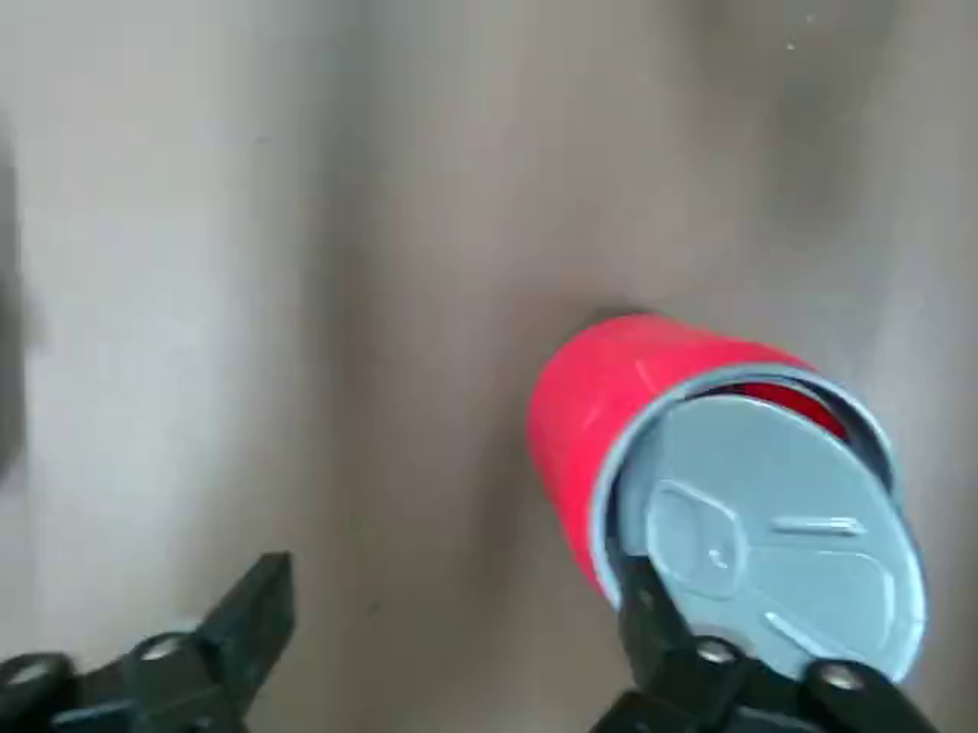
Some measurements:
Query: what depth is the silver-grey push lid at <780, 545> at
1: 454 mm
2: 315 mm
3: 654 mm
Result: 2: 315 mm
Query: You're trying to reach the silver-grey push lid at <780, 545>. Move left or right?
1: left
2: right
Result: 2: right
